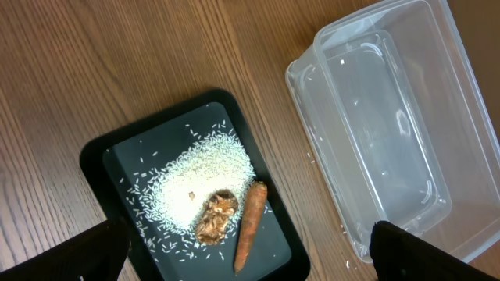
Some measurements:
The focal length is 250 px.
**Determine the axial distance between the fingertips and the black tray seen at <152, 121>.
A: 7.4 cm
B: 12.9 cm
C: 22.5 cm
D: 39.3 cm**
C

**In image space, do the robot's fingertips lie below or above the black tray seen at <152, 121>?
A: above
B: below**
B

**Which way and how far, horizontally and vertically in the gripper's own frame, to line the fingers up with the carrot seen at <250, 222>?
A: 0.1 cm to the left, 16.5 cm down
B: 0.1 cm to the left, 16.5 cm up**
A

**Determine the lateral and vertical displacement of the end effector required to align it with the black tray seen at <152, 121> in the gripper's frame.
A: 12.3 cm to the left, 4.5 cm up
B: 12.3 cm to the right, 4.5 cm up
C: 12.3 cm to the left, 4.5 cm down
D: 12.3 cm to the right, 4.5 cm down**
C

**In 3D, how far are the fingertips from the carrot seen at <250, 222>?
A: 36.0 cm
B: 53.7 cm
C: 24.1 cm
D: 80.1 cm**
C

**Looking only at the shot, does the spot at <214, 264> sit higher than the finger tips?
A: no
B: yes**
A

